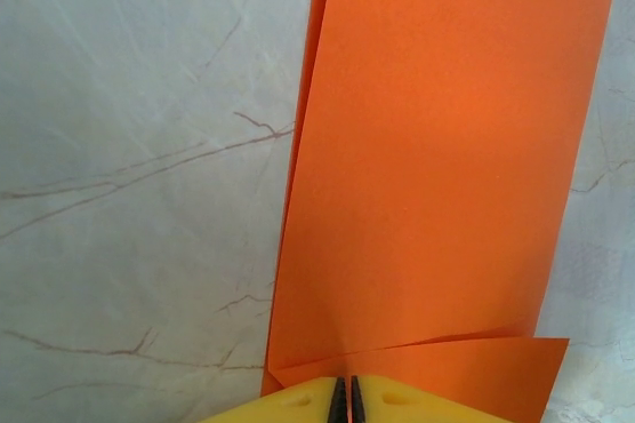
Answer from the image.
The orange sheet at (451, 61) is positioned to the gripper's right.
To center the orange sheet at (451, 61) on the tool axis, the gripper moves 2.3cm right and 6.2cm up.
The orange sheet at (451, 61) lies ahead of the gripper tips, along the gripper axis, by 3.3cm.
